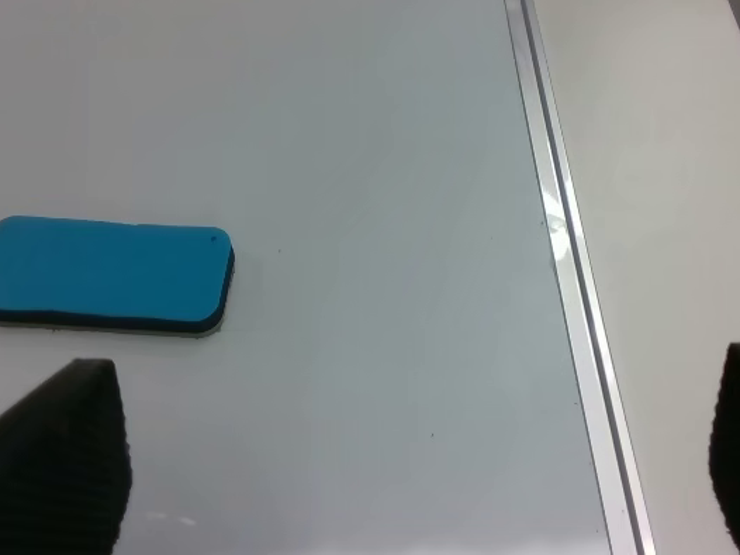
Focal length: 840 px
Would a 15 centimeters advance of the TCP along its approach vector fall short of the eraser located at [100, 275]? Yes or no? yes
distance left right from fingers to the eraser located at [100, 275]? Use centimetres. 13.6 centimeters left
